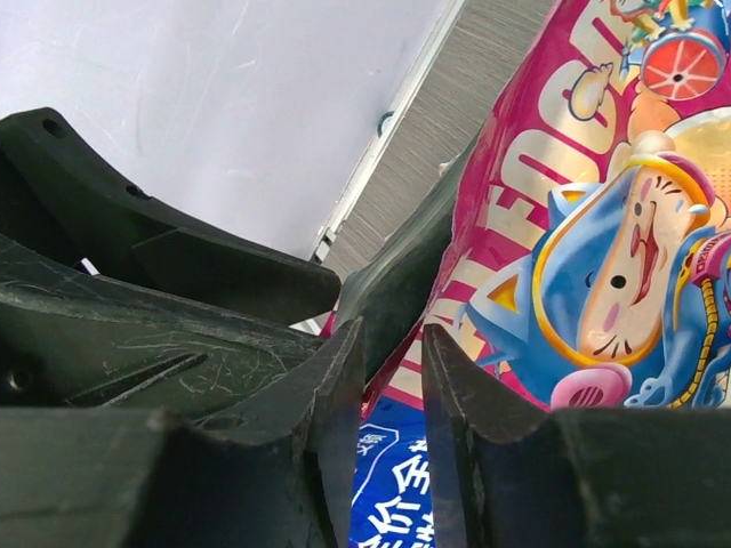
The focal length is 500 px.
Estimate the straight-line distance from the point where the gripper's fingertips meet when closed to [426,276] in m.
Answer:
0.02

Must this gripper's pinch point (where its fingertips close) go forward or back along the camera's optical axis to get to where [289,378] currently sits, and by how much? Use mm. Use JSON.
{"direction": "back", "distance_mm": 50}

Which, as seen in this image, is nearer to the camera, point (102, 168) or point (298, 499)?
point (298, 499)

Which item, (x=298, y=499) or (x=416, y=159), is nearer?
(x=298, y=499)

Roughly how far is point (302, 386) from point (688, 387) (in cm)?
19.7

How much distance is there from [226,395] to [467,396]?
0.268ft

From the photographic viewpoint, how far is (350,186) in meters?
0.64

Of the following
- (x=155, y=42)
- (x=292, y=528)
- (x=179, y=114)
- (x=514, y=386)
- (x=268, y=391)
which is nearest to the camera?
(x=292, y=528)

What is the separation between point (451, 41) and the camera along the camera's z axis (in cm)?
50.3

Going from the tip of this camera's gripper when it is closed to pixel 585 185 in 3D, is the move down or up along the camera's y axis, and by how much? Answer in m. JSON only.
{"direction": "up", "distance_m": 0.045}

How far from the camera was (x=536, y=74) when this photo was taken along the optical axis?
5.24 inches

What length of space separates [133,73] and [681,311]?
459 mm

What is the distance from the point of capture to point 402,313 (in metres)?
0.15

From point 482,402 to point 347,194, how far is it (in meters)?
0.56

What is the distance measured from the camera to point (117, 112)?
458mm

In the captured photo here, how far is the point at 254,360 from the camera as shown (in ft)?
0.46

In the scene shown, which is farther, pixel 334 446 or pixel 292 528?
pixel 334 446

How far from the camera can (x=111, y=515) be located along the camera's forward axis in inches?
1.29

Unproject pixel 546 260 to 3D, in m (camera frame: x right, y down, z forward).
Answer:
(0.061, -0.004, 0.163)

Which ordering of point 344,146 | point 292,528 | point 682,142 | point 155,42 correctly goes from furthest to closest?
point 344,146, point 155,42, point 682,142, point 292,528

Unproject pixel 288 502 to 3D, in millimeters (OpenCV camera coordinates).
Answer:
(-10, 31, 67)

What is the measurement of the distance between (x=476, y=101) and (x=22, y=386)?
1.450 feet

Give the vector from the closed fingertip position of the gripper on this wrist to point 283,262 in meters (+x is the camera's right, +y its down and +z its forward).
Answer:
(-0.035, -0.022, 0.024)

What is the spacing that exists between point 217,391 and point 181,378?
1.1cm

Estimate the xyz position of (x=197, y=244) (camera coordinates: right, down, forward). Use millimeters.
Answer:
(-57, -10, 171)

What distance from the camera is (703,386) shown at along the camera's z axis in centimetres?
21.5

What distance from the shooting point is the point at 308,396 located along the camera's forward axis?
0.09 metres
